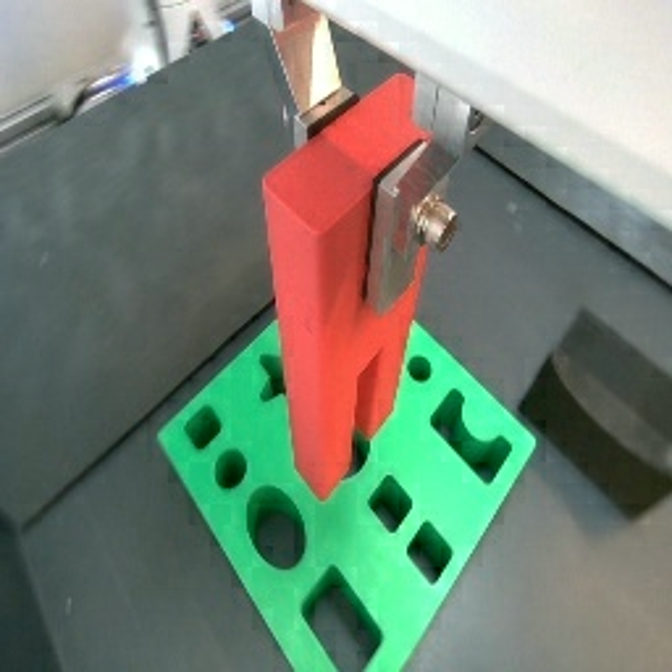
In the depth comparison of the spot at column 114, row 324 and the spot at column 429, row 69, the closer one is the spot at column 429, row 69.
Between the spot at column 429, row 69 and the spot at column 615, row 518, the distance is 408 millimetres.
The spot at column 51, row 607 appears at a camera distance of 339 millimetres.
